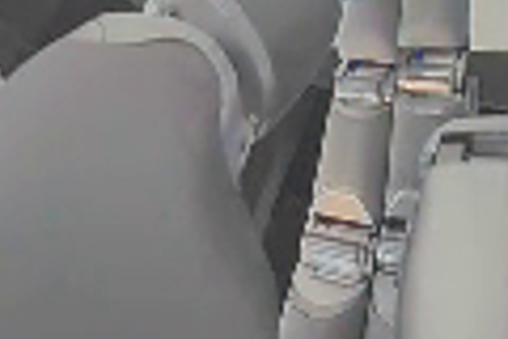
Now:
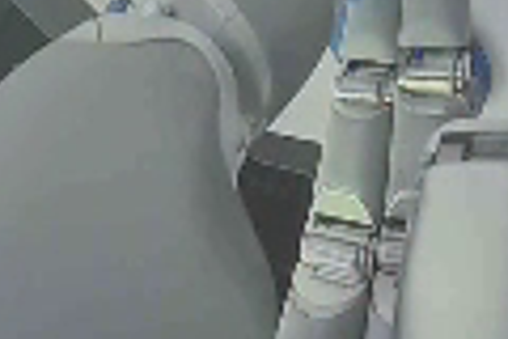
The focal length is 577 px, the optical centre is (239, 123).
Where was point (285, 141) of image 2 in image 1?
hidden
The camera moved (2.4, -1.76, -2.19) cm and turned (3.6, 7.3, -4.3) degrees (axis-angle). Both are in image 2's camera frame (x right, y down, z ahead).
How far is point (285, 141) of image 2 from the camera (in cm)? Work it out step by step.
Same point in image 1: hidden, so can't triangulate
Estimated depth: about 36.2 cm
